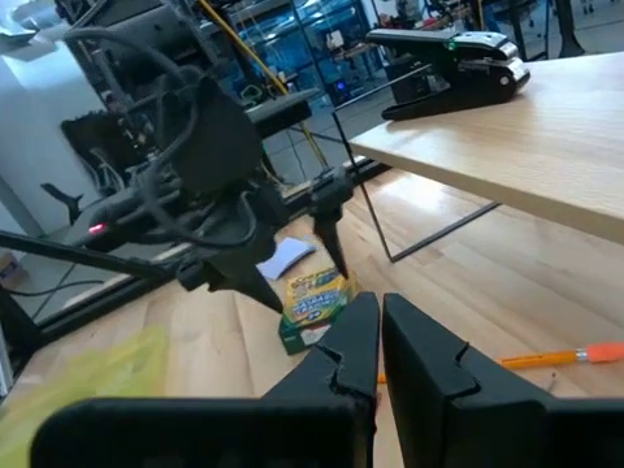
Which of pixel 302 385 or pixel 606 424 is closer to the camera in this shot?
pixel 606 424

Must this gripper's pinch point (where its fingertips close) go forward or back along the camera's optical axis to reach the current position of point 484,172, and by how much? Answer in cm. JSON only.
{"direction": "forward", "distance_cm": 11.4}

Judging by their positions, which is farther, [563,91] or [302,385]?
[563,91]

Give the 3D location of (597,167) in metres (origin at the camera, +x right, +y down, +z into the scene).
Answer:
(0.125, -0.029, 0.175)

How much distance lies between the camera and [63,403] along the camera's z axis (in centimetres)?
50.6

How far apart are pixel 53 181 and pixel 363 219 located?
5516mm

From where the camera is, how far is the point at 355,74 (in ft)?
14.867

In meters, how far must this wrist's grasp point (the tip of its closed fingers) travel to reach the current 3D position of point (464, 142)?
0.206

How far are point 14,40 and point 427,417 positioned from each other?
19.893 feet

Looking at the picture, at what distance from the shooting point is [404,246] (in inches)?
19.48

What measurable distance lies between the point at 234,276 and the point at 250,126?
0.507 feet

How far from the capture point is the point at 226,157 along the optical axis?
0.946ft

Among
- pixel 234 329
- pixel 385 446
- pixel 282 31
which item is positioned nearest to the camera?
pixel 385 446

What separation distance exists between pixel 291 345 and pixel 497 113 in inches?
10.38

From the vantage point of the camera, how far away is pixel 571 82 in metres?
0.291

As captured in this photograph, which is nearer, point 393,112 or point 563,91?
point 563,91

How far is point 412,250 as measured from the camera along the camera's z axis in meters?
0.478

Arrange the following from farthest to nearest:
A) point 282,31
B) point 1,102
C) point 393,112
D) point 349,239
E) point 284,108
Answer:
point 1,102
point 282,31
point 284,108
point 349,239
point 393,112

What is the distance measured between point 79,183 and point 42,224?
67.3 cm

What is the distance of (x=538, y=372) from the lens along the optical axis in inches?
10.51

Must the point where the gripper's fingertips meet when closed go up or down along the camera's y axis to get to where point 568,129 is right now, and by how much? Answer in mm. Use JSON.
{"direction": "up", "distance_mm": 78}

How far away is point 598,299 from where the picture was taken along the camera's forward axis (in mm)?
298

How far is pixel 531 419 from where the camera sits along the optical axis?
39mm

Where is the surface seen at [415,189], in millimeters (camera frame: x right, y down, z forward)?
(158, -68, 635)

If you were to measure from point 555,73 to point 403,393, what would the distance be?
34.4 cm

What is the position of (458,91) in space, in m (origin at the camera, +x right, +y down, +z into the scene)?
(0.121, -0.117, 0.341)

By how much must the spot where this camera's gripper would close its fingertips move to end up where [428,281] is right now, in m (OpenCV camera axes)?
(0.097, 0.027, 0.303)
